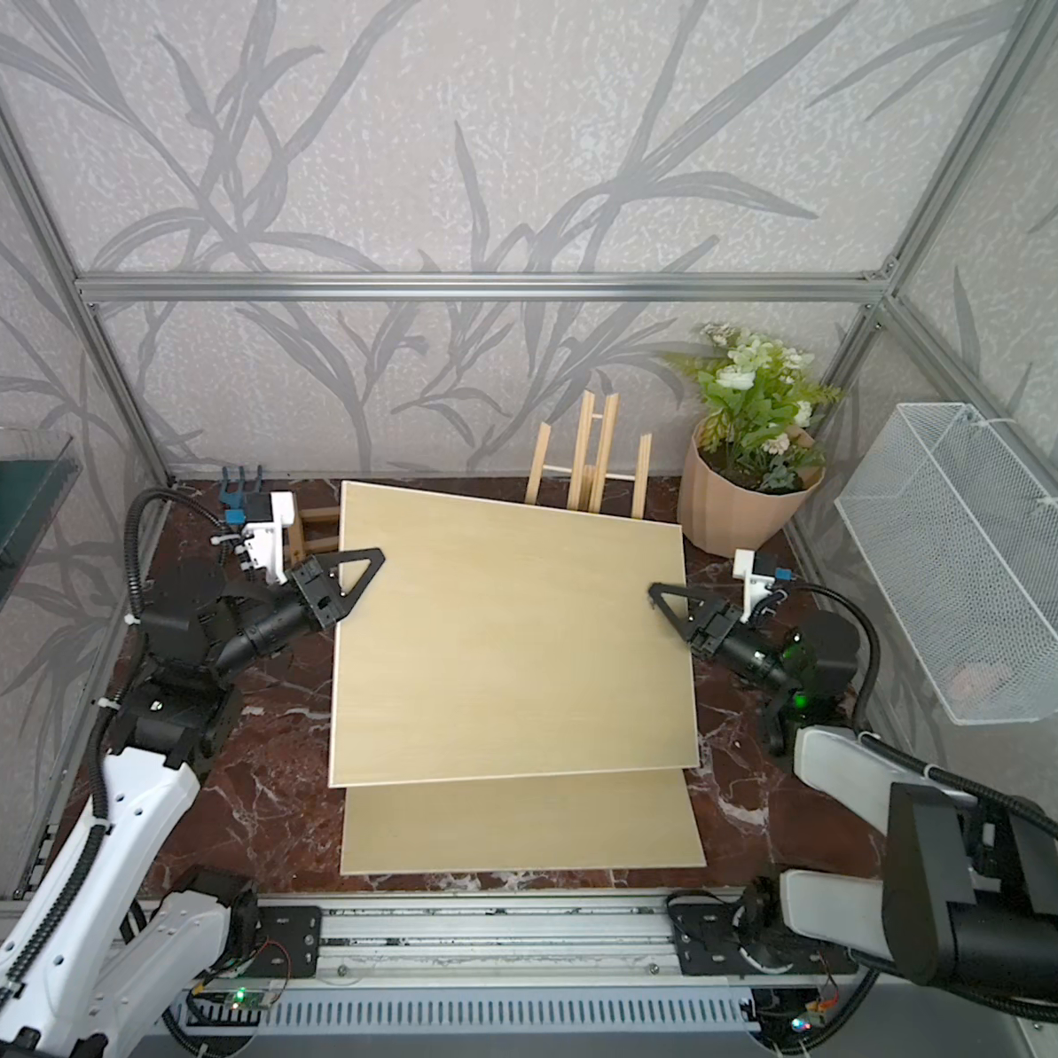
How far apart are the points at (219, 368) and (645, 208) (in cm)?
70.2
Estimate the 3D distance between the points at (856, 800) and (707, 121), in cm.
78.9
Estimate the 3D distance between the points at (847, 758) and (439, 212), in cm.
80.8
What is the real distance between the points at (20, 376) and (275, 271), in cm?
37.5
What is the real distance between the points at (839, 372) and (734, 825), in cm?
73.0
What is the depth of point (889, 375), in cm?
99.8
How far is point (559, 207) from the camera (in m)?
0.900
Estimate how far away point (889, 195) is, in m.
0.880
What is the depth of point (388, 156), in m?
0.848
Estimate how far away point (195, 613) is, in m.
0.503
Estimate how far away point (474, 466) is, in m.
1.279
